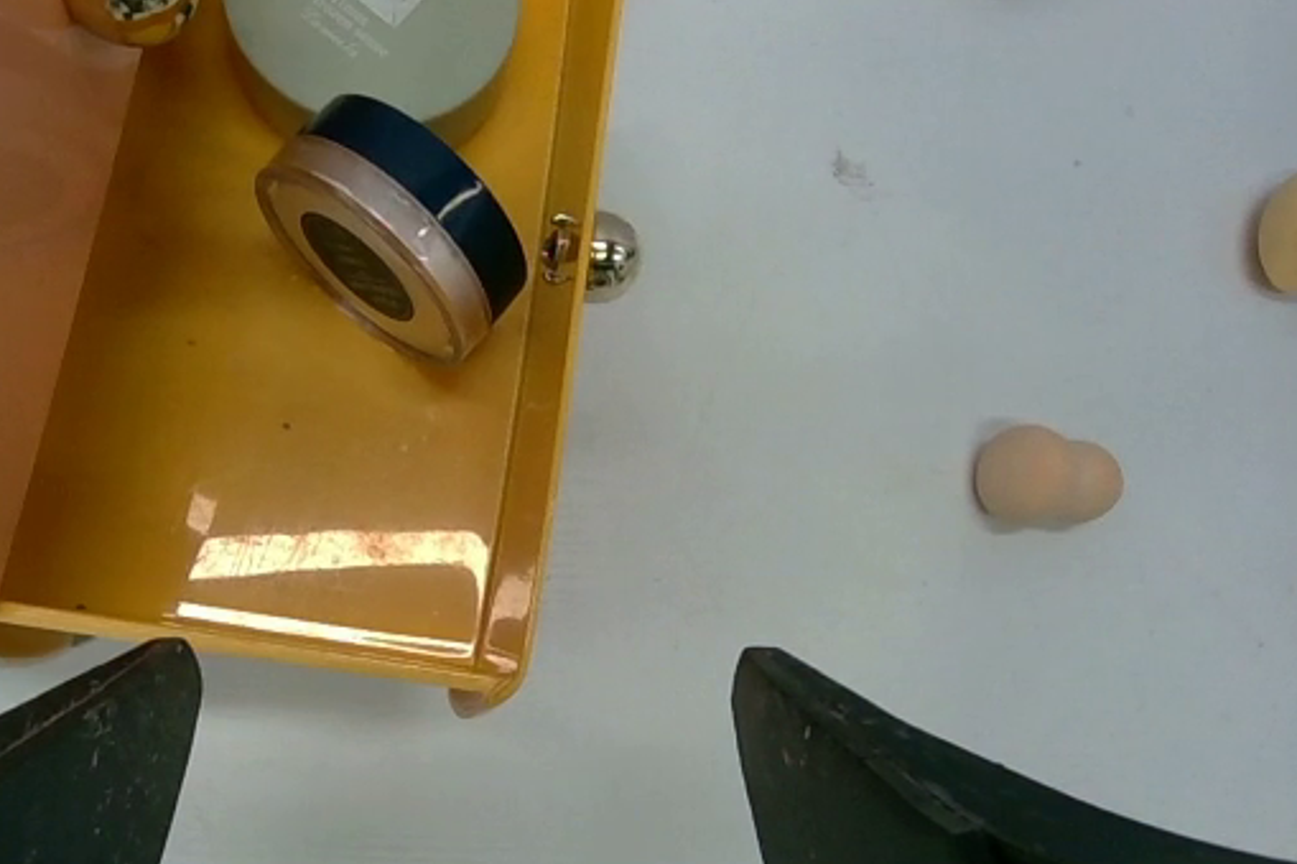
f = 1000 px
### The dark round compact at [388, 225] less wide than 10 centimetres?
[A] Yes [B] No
A

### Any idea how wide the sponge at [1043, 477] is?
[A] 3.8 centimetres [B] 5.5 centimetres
A

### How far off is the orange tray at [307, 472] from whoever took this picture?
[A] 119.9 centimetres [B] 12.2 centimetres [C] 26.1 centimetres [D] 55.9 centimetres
C

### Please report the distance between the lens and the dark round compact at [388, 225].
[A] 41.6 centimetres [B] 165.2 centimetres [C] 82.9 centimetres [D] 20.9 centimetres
D

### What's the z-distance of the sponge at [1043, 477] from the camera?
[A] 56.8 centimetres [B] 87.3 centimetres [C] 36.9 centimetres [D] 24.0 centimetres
C

